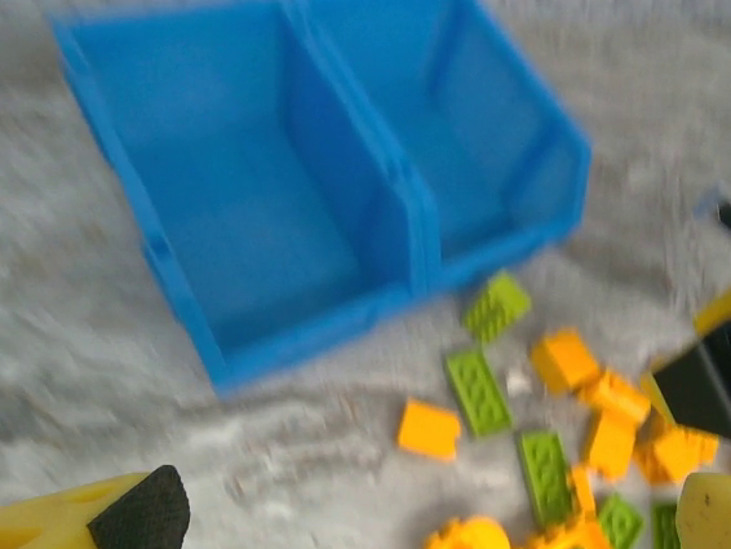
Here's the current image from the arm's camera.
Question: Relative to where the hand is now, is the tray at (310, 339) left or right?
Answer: Left

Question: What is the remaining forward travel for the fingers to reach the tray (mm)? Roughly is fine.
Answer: 213 millimetres

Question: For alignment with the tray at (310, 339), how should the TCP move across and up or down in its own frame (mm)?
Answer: Left: 73 millimetres, then down: 83 millimetres

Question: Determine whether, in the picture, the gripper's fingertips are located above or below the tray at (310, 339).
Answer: Below

